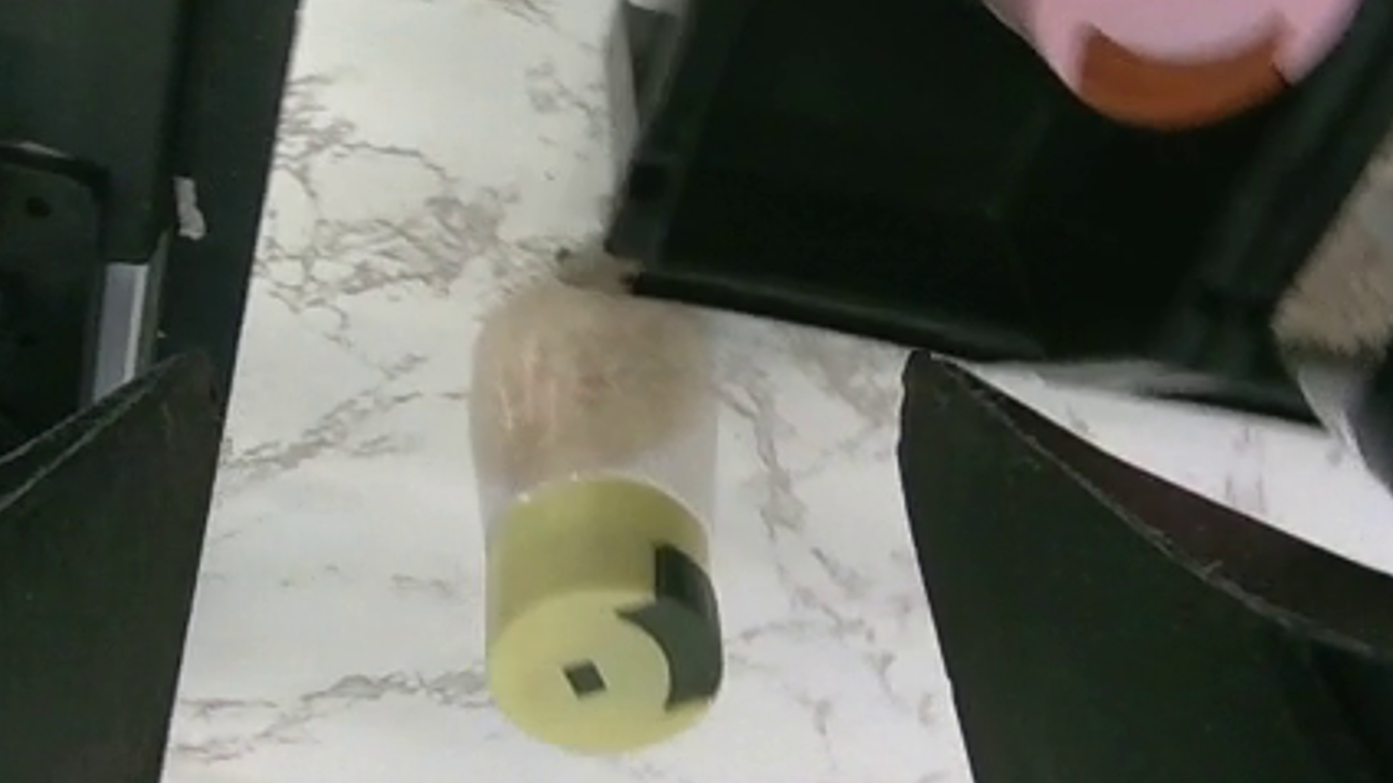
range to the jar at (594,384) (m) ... 0.296
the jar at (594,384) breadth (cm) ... 4.8
